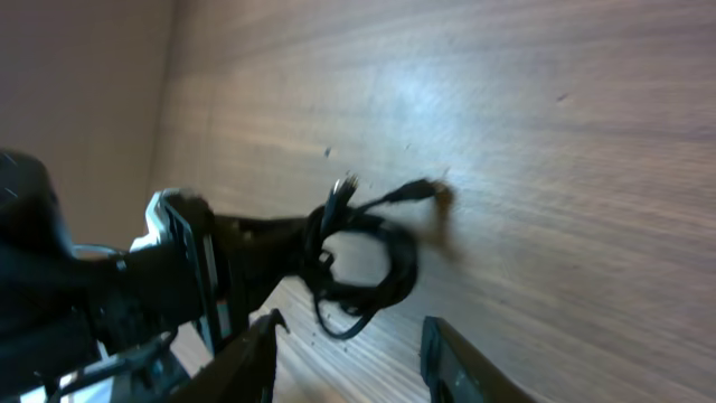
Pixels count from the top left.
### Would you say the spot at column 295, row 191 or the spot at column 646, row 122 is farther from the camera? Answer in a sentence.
Between the spot at column 646, row 122 and the spot at column 295, row 191, the one that lies farther from the camera is the spot at column 295, row 191.

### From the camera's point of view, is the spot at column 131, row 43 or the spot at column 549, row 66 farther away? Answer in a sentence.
Of the spot at column 549, row 66 and the spot at column 131, row 43, the more remote from the camera is the spot at column 131, row 43.

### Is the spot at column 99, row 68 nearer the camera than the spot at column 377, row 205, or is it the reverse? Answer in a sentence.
Of the spot at column 377, row 205 and the spot at column 99, row 68, the one nearer the lens is the spot at column 377, row 205.

